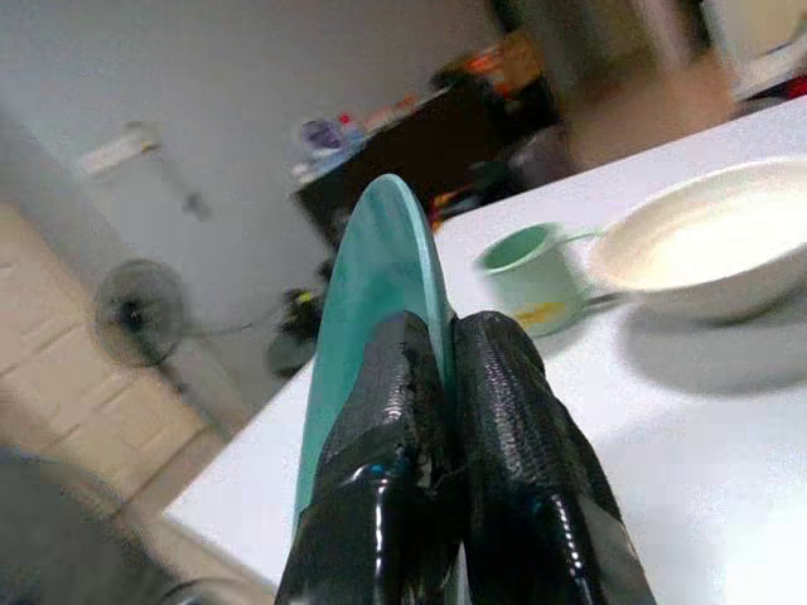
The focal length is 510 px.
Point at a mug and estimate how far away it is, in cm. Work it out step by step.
Pixel: (542, 290)
Endpoints: (522, 230), (578, 317)
Size in pixels = √((578 - 522)² + (317 - 230)²) = 103 px
Actual size ≈ 9.0 cm
Distance from the camera = focal length × actual size / size in pixels = 510 × 9.0 / 103 = 44.6 cm
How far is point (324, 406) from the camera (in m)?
0.258
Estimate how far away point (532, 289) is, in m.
0.414
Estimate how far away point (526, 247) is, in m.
0.455
